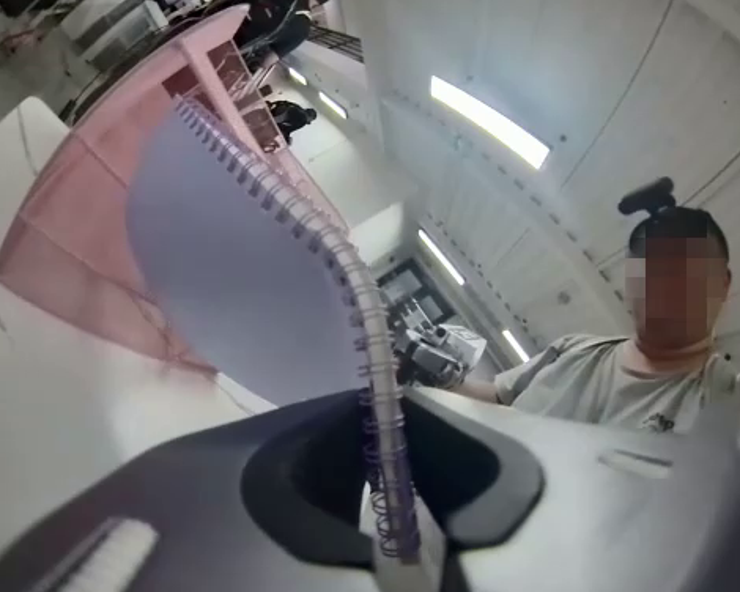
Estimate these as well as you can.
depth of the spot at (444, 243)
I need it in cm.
402 cm.
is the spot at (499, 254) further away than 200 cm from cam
Yes.
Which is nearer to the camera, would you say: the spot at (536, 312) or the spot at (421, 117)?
The spot at (421, 117).
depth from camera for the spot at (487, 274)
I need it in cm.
360 cm.
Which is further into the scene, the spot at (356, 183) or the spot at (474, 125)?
The spot at (356, 183).
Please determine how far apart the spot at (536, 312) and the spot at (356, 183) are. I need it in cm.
344 cm.
